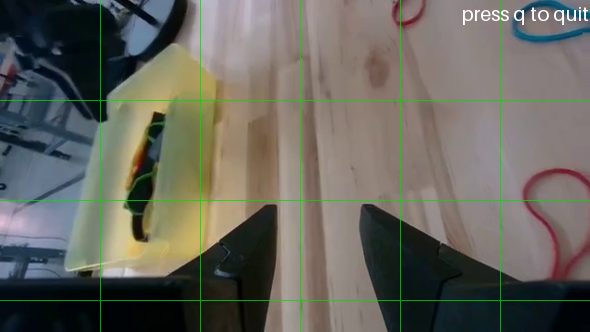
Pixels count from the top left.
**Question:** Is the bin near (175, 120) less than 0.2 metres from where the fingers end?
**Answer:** No.

